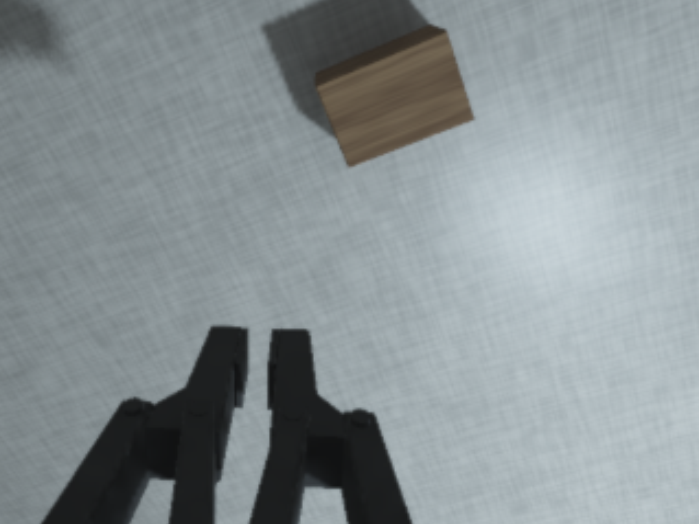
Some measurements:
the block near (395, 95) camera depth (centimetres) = 22.5
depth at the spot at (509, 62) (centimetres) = 25.7
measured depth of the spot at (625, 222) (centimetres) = 29.8
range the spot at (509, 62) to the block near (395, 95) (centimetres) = 6.7
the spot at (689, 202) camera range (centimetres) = 29.4
